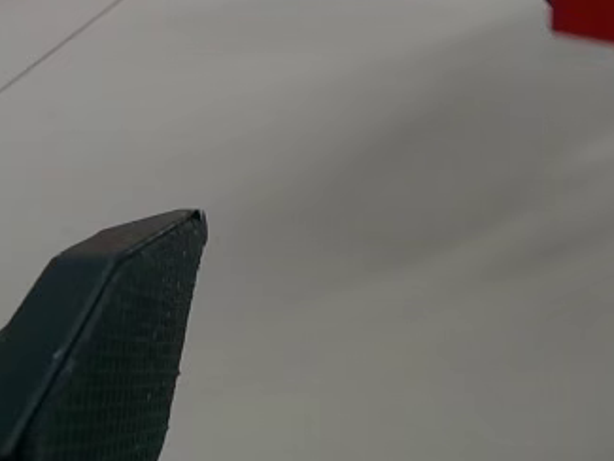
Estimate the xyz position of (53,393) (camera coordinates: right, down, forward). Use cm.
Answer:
(-2.0, 1.3, 6.4)

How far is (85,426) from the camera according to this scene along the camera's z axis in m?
0.07

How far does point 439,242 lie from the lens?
258 mm

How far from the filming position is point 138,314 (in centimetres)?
8.0

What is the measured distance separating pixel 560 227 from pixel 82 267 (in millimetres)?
208

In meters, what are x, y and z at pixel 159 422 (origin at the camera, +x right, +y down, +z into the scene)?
(-0.016, 0.021, 0.087)

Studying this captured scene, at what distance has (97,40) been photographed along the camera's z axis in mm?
425

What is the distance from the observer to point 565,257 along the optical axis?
242 mm

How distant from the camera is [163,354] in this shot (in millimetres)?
87

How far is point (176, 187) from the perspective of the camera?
0.31 m

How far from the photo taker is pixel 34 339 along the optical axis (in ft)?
0.22

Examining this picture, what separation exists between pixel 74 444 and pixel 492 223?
0.697 ft

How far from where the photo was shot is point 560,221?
255 mm

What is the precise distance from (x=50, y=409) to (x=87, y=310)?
1.0 centimetres

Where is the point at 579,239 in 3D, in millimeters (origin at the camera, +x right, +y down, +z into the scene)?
(93, 3, 248)
